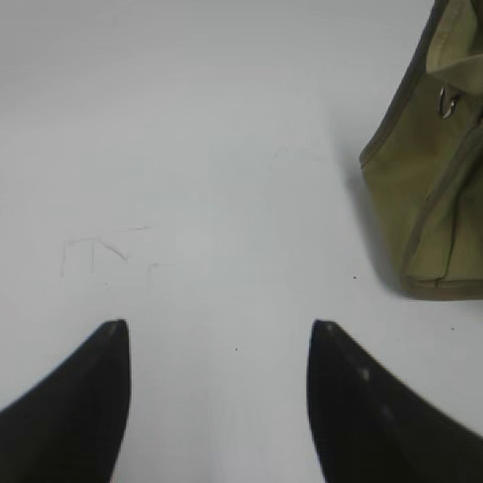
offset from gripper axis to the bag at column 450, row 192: 16 cm right, then 2 cm down
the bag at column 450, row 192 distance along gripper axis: 22 cm
